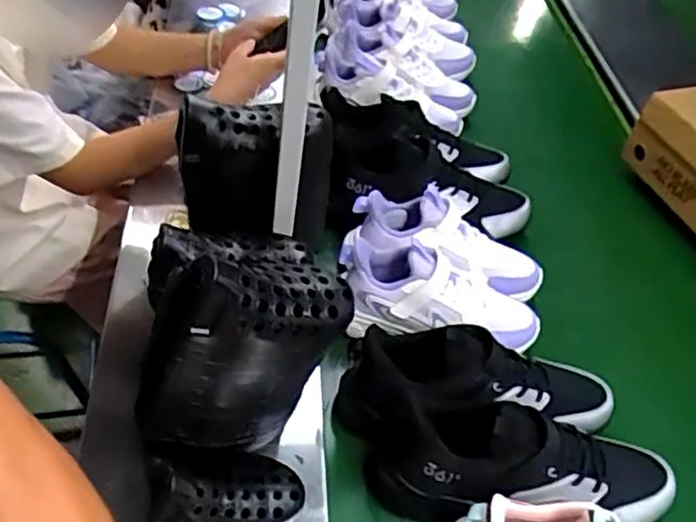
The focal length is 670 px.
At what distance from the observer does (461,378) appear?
648 millimetres

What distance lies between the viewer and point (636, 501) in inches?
24.99

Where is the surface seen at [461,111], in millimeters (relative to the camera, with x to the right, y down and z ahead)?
(181, -241, 1118)

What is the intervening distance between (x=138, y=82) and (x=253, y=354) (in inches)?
48.35

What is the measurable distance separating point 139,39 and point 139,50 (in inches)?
0.68

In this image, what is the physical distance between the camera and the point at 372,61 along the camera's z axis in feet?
3.478

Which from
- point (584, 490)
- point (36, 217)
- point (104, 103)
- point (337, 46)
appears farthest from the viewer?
point (104, 103)

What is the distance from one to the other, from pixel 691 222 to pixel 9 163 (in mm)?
929

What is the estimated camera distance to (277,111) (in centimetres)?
67.3

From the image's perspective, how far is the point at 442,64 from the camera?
1199mm

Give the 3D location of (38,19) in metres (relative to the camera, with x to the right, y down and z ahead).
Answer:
(-0.542, -0.422, 1.173)

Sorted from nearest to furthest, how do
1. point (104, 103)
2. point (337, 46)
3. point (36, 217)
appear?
point (36, 217) < point (337, 46) < point (104, 103)

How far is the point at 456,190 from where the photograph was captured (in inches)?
35.04

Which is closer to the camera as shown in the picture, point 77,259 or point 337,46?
point 77,259

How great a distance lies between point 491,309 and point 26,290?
692 mm

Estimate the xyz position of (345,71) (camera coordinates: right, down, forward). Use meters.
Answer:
(-0.006, -0.296, 1.077)

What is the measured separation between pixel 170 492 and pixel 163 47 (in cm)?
83.1

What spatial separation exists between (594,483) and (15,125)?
2.457 feet

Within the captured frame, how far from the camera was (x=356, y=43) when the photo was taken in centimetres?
114.8

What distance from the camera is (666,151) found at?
0.981 m

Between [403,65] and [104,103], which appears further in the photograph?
[104,103]

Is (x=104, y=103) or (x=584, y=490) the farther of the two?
(x=104, y=103)

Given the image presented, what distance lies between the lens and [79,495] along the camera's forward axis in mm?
324
